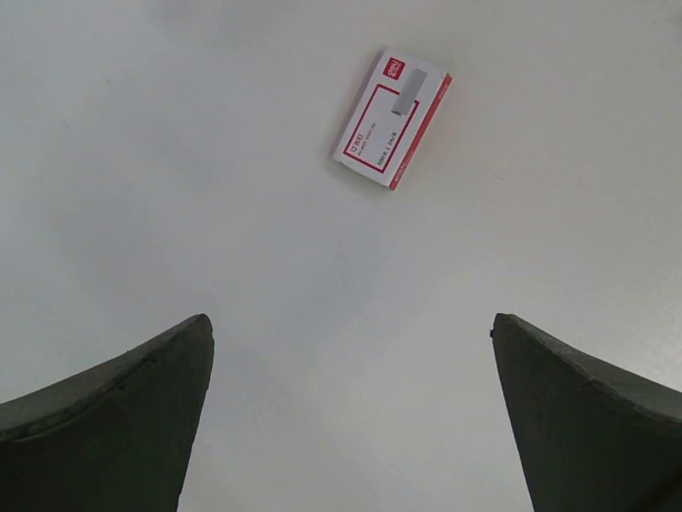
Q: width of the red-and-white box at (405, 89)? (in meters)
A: 0.042 m.
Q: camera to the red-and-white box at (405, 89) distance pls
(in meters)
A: 0.260 m.
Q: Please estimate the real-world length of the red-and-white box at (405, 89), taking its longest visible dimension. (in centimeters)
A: 6.8 cm.
